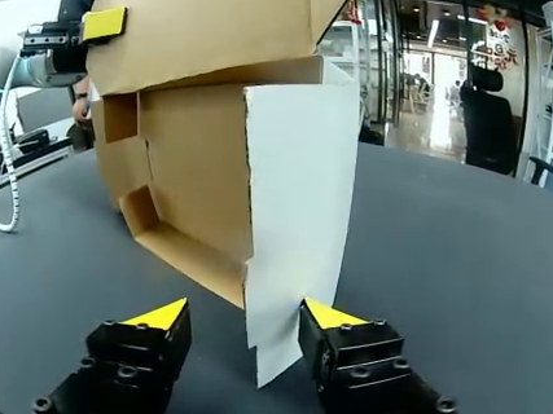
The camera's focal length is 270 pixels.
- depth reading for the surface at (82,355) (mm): 119
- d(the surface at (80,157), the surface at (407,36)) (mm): 5081
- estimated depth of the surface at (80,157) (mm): 563
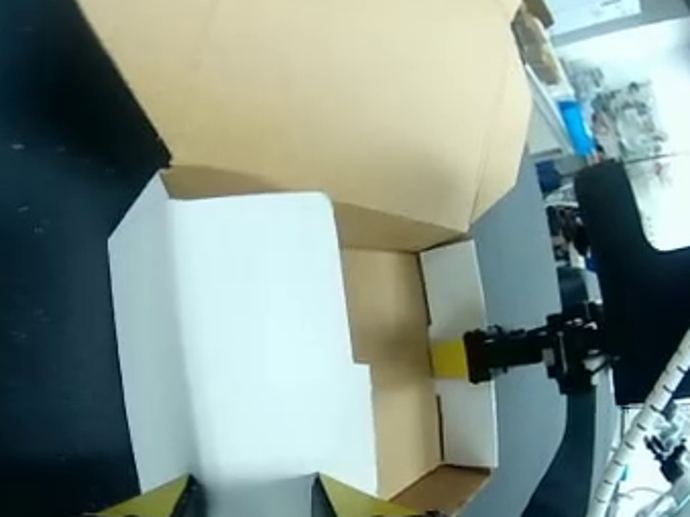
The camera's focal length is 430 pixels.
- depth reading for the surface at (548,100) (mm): 1386
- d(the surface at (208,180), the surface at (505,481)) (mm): 385
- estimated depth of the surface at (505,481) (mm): 353
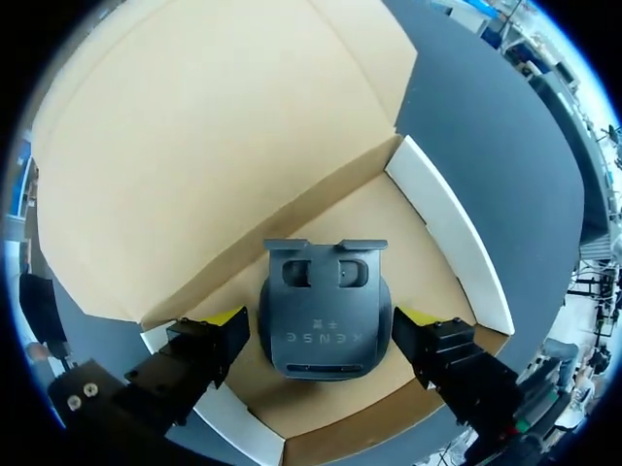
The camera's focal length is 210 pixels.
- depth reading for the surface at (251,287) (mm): 128
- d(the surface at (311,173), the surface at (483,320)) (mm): 157
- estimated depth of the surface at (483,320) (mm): 108
